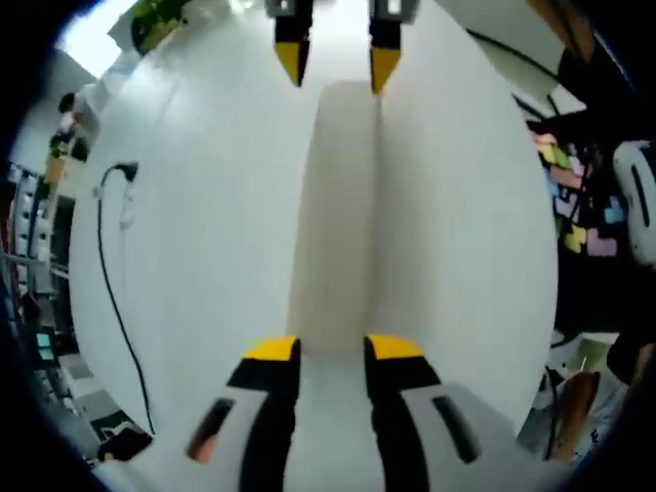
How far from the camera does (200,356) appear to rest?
0.582 feet

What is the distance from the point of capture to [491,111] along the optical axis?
172 millimetres

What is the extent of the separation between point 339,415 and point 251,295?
0.143 meters

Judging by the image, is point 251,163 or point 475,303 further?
point 251,163

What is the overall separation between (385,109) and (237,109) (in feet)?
0.583

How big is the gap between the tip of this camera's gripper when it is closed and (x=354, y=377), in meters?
0.078

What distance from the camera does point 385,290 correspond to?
0.545ft

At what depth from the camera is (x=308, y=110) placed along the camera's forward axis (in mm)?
195

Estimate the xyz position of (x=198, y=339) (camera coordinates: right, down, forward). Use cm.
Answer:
(-14.7, 10.5, 18.0)

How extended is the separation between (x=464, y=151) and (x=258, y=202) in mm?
208

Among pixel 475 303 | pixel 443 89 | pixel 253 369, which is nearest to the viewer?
pixel 253 369

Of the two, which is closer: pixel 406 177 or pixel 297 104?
pixel 406 177

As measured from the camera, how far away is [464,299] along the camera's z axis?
6.15 inches

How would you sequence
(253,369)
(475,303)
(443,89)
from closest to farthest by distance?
(253,369)
(475,303)
(443,89)

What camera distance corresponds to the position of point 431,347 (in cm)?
15.5

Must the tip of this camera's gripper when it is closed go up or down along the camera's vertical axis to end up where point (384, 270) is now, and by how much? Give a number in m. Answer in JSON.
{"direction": "up", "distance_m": 0.028}

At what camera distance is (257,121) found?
202mm

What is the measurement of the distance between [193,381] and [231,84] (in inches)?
15.69

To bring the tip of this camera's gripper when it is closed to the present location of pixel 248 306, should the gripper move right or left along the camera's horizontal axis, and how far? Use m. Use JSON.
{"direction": "left", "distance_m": 0.075}

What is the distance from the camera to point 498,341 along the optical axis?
0.476 ft

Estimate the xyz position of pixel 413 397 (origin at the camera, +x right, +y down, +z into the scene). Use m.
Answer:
(0.027, 0.053, 0.056)

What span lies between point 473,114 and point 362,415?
1.107 feet

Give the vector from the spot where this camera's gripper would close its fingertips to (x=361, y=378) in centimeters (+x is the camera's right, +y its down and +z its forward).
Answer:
(2.6, 6.7, 3.4)

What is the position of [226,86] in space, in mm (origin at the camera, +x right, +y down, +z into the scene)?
(-158, -227, 221)

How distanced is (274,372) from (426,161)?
0.196 meters

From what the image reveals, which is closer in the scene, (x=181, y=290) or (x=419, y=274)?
(x=419, y=274)

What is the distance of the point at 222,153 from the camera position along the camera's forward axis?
20.2 centimetres
